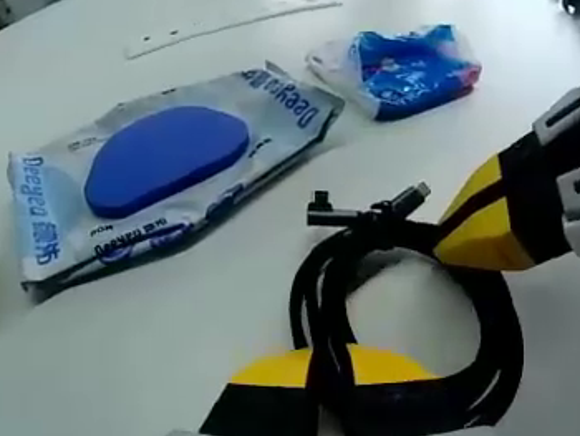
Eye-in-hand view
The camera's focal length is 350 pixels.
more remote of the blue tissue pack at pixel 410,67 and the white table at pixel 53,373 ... The blue tissue pack.
